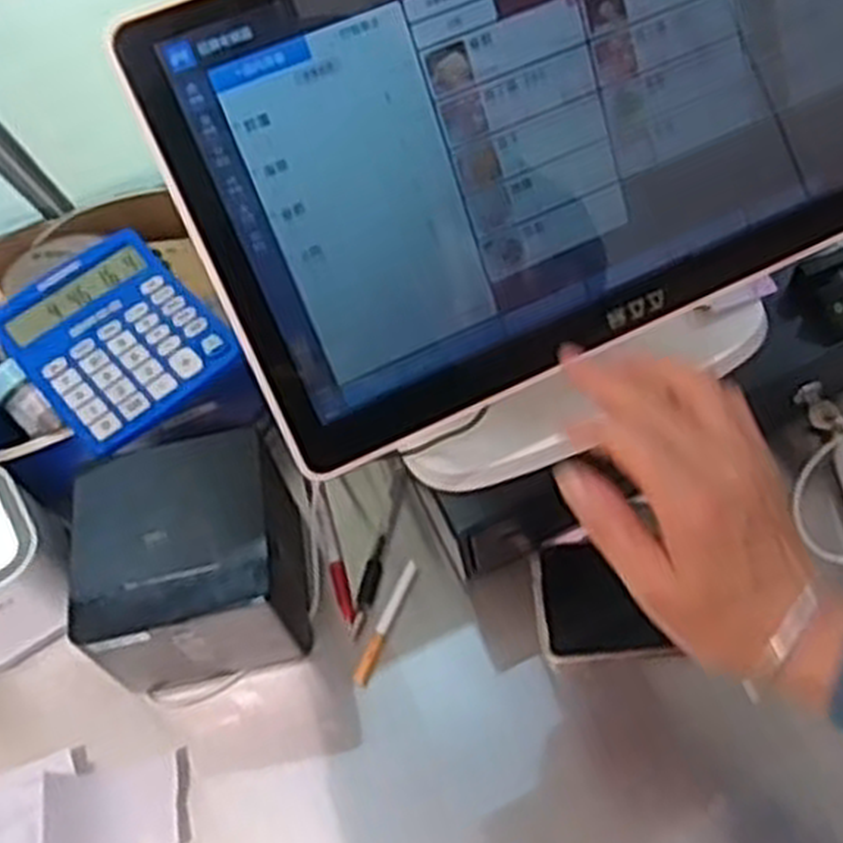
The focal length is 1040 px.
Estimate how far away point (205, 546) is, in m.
0.608
